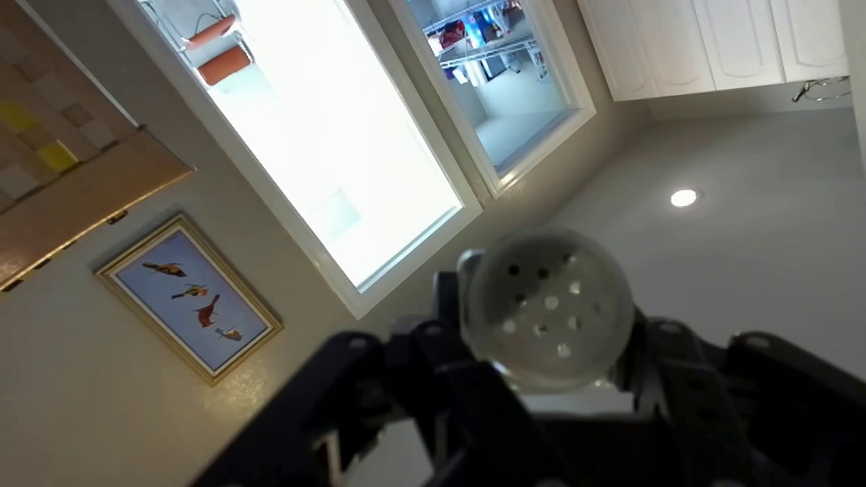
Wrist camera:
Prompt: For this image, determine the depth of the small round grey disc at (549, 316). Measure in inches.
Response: 5.3 in

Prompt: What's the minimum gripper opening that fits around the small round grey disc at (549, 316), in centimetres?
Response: 4.6 cm

